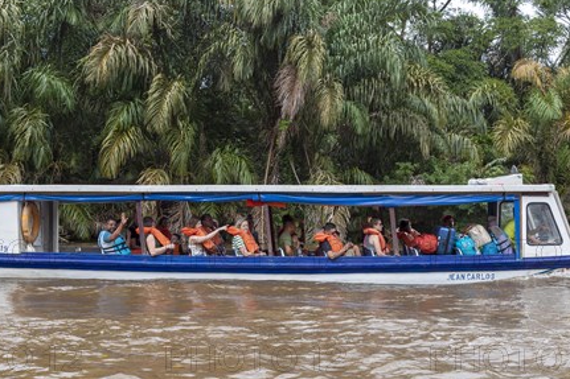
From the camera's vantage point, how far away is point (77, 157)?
2017 centimetres

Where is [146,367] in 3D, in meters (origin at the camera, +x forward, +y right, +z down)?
(7.60, -1.27, 1.63)

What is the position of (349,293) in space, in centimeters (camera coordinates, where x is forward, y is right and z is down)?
(1235, 97, 156)

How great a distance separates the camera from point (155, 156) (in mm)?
19282

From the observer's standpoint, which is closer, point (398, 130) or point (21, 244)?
point (21, 244)

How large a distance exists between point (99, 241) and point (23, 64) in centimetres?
774

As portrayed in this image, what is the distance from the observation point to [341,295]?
12213mm

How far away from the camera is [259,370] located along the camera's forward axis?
7547 mm

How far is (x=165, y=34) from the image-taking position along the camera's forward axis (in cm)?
1965

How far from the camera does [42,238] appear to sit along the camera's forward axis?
47.6 feet

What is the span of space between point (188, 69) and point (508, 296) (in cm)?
1067

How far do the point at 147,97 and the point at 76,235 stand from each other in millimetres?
3612

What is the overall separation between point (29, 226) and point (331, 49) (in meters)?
8.51

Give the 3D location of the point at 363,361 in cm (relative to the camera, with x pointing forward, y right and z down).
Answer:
(793, 75, 164)

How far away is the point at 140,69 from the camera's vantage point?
18.7 m

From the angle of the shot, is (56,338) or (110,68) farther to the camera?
(110,68)

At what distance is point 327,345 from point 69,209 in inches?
439

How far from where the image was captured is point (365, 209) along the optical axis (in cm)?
1967

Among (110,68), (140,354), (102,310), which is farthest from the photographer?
(110,68)

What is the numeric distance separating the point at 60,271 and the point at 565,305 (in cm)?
783

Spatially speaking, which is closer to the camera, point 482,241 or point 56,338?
point 56,338

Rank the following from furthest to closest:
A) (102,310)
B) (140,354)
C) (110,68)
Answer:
(110,68), (102,310), (140,354)

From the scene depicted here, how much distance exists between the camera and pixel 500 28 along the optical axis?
27674mm
